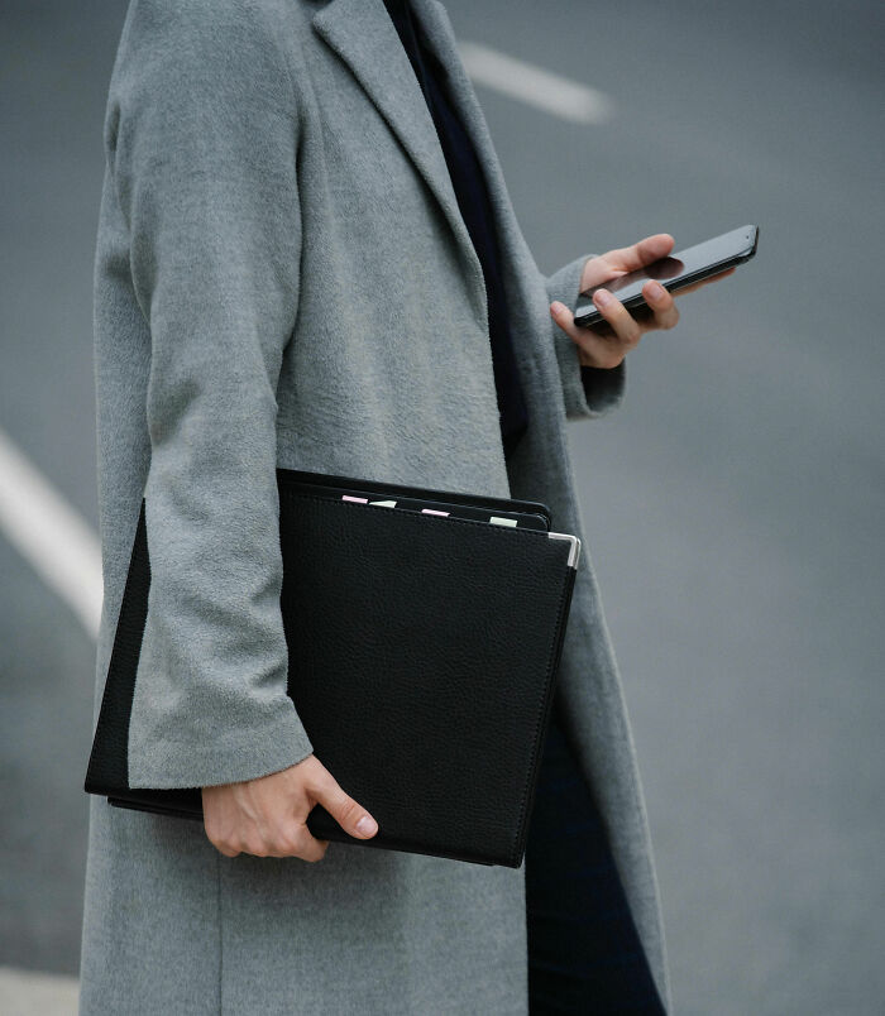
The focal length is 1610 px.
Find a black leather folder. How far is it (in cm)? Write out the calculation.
Location: (396, 662)
Opposite edges: (104, 693), (559, 643)
Apparent size = sqrt((559 - 104)**2 + (693 - 643)**2) = 458 px
Actual size ~ 29.7 cm
Depth = focal length * actual size / apparent size = 1610 * 29.7 / 458 = 104.4 cm
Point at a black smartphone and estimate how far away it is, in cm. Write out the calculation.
Location: (673, 272)
Opposite edges: (575, 312), (757, 236)
Apparent size = sqrt((757 - 575)**2 + (312 - 236)**2) = 197 px
Actual size ~ 15.5 cm
Depth = focal length * actual size / apparent size = 1610 * 15.5 / 197 = 126.7 cm
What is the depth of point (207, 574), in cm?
101.3
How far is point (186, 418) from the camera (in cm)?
103.7
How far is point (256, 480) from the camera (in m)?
1.03
